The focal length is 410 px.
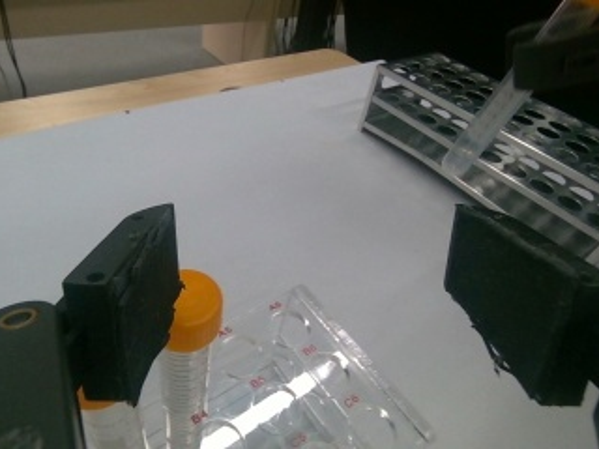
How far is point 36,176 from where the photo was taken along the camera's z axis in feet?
0.994

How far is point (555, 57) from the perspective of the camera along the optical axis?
0.192 m

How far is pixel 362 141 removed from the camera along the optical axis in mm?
431

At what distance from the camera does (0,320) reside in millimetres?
59

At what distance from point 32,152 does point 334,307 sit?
27.7cm

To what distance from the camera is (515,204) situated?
357mm

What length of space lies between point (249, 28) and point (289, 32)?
168mm

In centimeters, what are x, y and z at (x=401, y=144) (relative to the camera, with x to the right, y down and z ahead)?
(10.1, -7.9, 41.2)

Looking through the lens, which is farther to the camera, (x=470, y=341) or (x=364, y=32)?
(x=364, y=32)

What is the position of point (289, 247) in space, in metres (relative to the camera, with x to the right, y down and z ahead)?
(-0.008, 0.017, 0.300)

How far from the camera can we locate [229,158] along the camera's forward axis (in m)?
0.368

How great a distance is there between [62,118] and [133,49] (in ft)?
6.628

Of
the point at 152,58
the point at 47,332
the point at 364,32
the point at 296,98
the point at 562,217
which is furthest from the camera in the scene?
the point at 152,58

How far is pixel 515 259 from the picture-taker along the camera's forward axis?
0.082m

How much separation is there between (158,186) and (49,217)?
83 millimetres

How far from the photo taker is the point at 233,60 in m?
2.023

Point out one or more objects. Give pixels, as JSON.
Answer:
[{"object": "clear plastic rack", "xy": [324, 373]}]

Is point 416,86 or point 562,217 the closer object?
point 562,217
